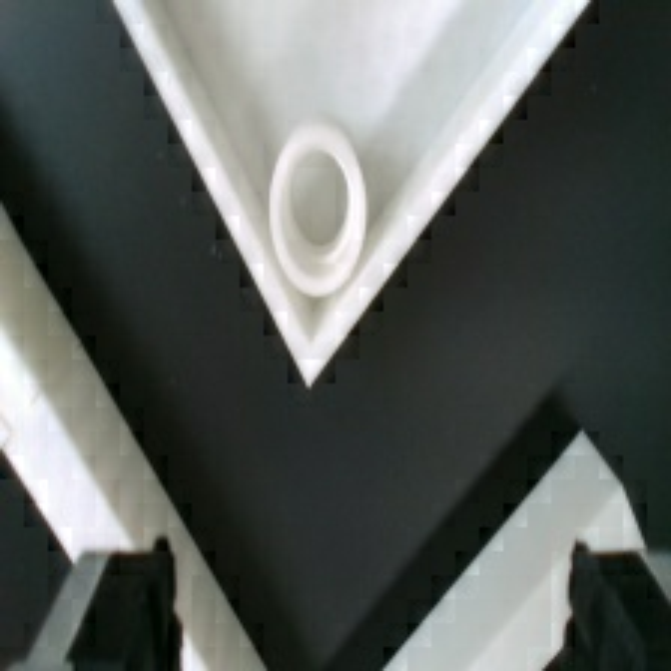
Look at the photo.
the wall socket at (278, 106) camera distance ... Not in frame.
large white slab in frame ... Yes.
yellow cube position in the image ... Yellow cube not visible.
